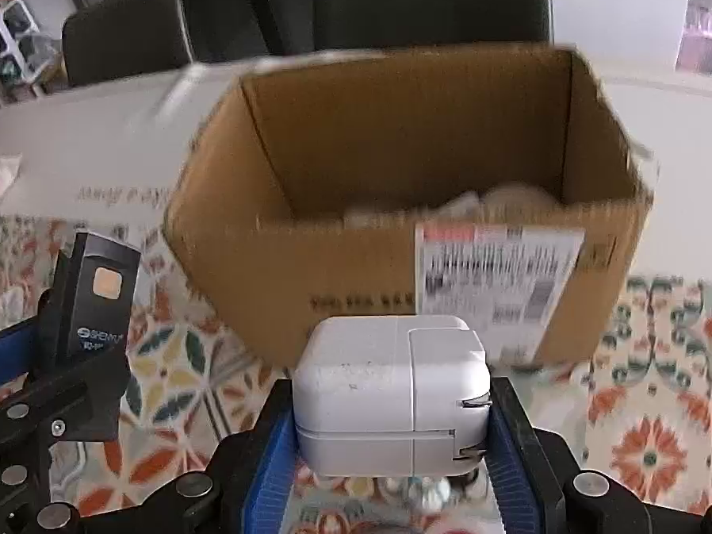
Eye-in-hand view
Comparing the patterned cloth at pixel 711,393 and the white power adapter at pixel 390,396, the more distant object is the patterned cloth.
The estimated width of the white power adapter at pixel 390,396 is 41 millimetres.
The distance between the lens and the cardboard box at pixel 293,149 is 356 millimetres.
